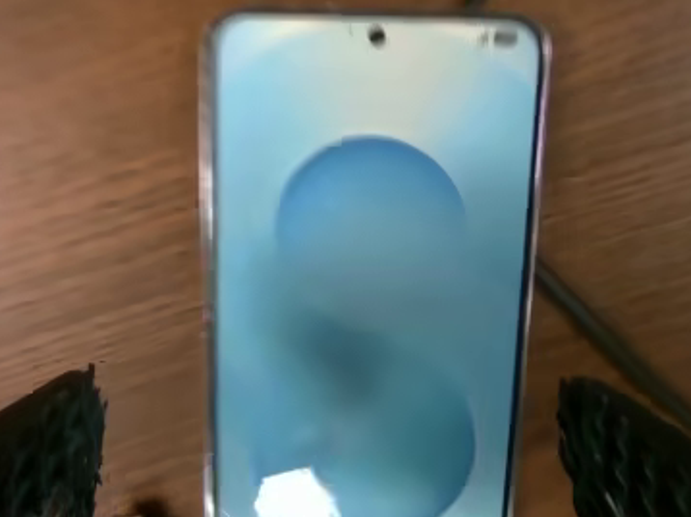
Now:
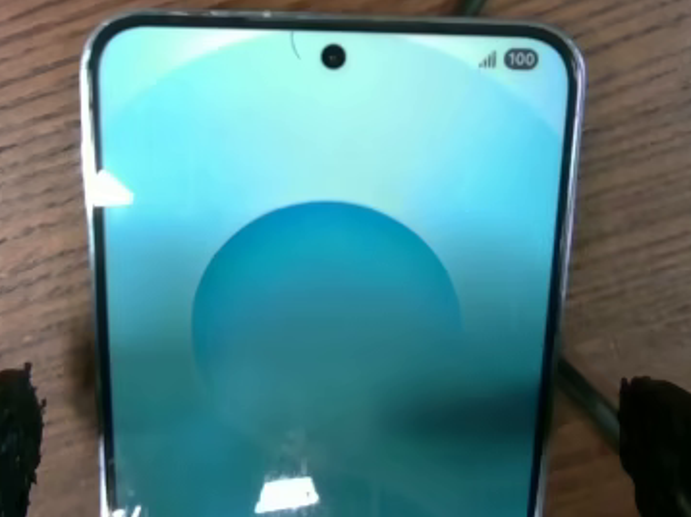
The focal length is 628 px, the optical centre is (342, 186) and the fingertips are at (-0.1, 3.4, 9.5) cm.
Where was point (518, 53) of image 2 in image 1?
[503, 34]
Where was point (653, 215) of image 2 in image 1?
[609, 155]
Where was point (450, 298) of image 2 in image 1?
[459, 207]
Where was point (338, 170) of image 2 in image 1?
[380, 114]
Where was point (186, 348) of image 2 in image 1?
[271, 243]
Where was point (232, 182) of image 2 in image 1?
[307, 120]
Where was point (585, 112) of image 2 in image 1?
[552, 77]
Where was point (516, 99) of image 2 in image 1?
[502, 67]
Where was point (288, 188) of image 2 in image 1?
[345, 124]
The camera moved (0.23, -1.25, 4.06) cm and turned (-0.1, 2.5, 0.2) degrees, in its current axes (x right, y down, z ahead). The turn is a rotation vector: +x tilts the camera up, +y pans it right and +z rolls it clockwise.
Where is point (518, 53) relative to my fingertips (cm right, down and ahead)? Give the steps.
Match in image 1: (503, 34)
Lens distortion: small
Corrected for the turn = (503, 34) rotated by (0.1, -2.5, -0.2) degrees = (474, 34)
Shift in x = 474 − 518 = -44 px
Pixels from centre = 474 − 342 = 132 px
Depth = (focal length × move right − pixels from centre × move ahead) / shift = (628 × 0.23 − 132 × 4.06) / (-44) = (144.44 − 535.92) / (-44) = -391.48 / (-44) = 8.9 cm
Right of the camera = (x − centre x) × depth / focal length = (518 − 342) × 8.9 / 628 = 2.5 cm
Down from the camera = (y − centre y) × depth / focal length = (53 − 186) × 8.9 / 628 = -1.9 cm
Offset = (right, down, depth) − fingertips = (2.5, -1.9, 8.9) − (-0.1, 3.4, 9.5) = (2.6, -5.3, -0.6) cm
Between the fingers? no
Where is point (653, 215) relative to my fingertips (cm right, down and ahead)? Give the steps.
Match in image 1: (609, 155)
Lens distortion: small
Corrected for the turn = (609, 155) rotated by (0.1, -2.5, -0.2) degrees = (577, 154)
Shift in x = 577 − 653 = -76 px
Pixels from centre = 577 − 342 = 235 px
Depth = (focal length × move right − pixels from centre × move ahead) / shift = (628 × 0.23 − 235 × 4.06) / (-76) = (144.44 − 954.1) / (-76) = -809.66 / (-76) = 10.7 cm
Right of the camera = (x − centre x) × depth / focal length = (653 − 342) × 10.7 / 628 = 5.3 cm
Down from the camera = (y − centre y) × depth / focal length = (215 − 186) × 10.7 / 628 = 0.5 cm
Offset = (right, down, depth) − fingertips = (5.3, 0.5, 10.7) − (-0.1, 3.4, 9.5) = (5.4, -2.9, 1.2) cm
Between the fingers? no
